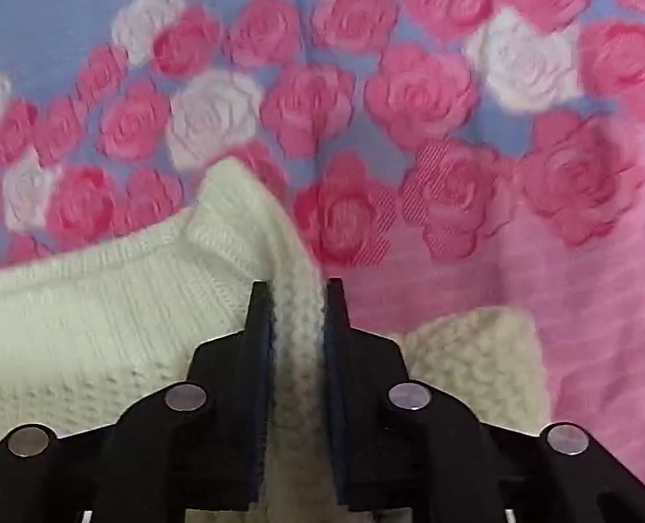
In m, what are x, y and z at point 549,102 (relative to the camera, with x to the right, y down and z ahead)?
(0.065, -0.042, 0.128)

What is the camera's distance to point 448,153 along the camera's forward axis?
135 millimetres

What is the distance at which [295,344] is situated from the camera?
11.2 centimetres

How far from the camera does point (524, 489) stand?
0.227 ft

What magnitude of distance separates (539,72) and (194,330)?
0.398 ft

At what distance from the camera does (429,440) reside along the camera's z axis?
2.83 inches

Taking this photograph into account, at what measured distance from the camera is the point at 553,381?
114 mm

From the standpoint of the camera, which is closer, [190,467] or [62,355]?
[190,467]

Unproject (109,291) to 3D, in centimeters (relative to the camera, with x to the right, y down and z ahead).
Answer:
(-6.4, 1.1, 14.5)

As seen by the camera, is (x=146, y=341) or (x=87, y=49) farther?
(x=87, y=49)

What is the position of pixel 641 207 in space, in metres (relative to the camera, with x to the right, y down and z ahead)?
(0.085, -0.011, 0.115)

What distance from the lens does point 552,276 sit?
12.0 cm

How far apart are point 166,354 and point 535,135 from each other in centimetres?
11.7

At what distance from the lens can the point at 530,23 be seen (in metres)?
0.133

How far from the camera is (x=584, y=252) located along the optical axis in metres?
0.118

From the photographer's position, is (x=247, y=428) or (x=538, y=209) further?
(x=538, y=209)

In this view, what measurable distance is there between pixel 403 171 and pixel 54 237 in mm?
129

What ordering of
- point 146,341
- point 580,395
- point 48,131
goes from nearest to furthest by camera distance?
point 580,395 → point 146,341 → point 48,131

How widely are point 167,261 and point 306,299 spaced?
0.157 feet

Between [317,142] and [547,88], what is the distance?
0.070 m

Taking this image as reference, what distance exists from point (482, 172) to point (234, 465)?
0.098m

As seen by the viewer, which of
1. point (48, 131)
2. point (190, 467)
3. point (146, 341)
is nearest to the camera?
point (190, 467)

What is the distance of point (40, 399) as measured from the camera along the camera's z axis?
0.465 ft
